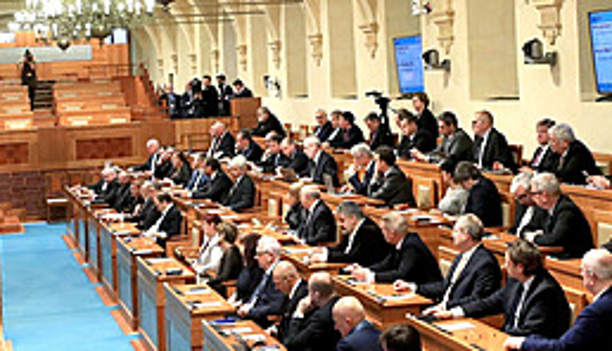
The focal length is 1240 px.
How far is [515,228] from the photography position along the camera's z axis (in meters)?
10.3

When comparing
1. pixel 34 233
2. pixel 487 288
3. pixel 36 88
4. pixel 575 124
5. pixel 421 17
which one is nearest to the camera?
pixel 487 288

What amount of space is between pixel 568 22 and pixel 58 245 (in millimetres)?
10774

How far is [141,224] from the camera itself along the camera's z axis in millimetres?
16814

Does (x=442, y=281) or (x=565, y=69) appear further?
(x=565, y=69)

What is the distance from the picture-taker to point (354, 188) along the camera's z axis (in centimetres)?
1385

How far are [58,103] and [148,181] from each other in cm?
920

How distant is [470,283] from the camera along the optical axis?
7.80 metres

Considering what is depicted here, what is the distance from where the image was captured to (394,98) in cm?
2089

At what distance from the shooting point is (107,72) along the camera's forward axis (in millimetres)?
30457

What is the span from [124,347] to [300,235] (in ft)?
6.48

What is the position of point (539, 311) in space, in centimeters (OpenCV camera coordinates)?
(126, 74, 665)

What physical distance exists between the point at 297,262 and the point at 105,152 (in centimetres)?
1662

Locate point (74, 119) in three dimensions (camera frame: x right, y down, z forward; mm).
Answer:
(-4844, -1180, 27232)

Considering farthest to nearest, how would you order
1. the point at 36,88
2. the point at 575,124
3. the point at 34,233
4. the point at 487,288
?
1. the point at 36,88
2. the point at 34,233
3. the point at 575,124
4. the point at 487,288

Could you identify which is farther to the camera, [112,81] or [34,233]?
[112,81]

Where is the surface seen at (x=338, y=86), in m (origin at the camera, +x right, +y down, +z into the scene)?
(0.63, -1.72, 24.19)

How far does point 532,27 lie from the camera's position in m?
15.3

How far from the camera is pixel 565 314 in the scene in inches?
264

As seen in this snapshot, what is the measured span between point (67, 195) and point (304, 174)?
9296mm

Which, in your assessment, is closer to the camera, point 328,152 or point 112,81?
point 328,152

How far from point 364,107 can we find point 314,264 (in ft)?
43.0

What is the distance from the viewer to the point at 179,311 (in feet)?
31.1
